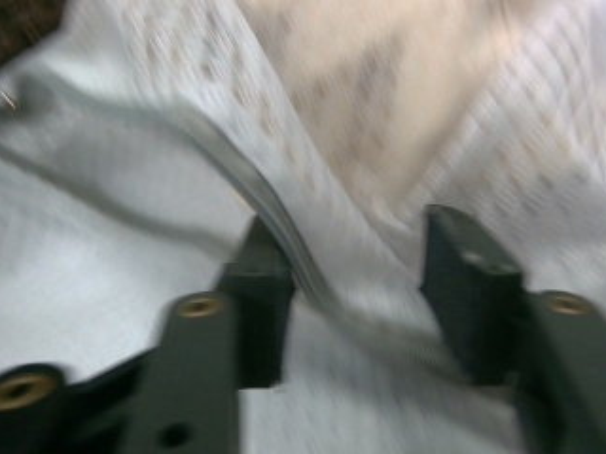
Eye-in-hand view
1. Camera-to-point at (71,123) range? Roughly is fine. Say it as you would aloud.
Seven inches
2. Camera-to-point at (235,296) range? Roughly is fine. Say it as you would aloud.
Three inches
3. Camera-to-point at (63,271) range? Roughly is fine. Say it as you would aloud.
Six inches
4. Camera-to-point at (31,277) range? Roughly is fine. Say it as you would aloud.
Six inches
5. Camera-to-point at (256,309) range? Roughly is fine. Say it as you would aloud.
Three inches
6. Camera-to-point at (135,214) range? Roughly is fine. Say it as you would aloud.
Six inches
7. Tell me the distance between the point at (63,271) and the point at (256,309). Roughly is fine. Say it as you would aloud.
Four inches
